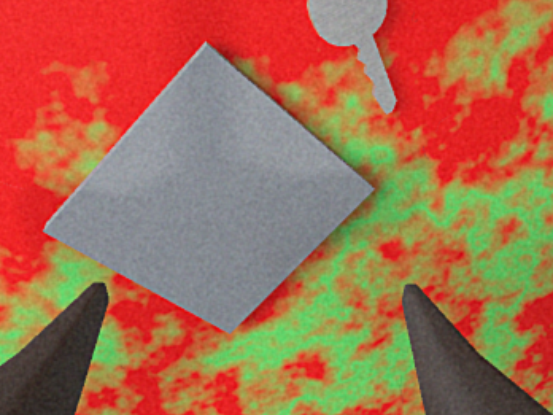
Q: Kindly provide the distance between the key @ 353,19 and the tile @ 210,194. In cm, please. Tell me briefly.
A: The key @ 353,19 and the tile @ 210,194 sit about 7.5 centimetres from each other.
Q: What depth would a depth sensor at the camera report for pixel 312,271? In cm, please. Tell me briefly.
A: Relative to the camera, pixel 312,271 sits at a depth of 20.5 centimetres.
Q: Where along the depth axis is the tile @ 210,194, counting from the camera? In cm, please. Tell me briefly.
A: Measured from the camera, the tile @ 210,194 is 17.1 centimetres away.
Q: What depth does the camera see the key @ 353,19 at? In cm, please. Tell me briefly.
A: Looking through the camera, the key @ 353,19 is about 15.2 centimetres away.
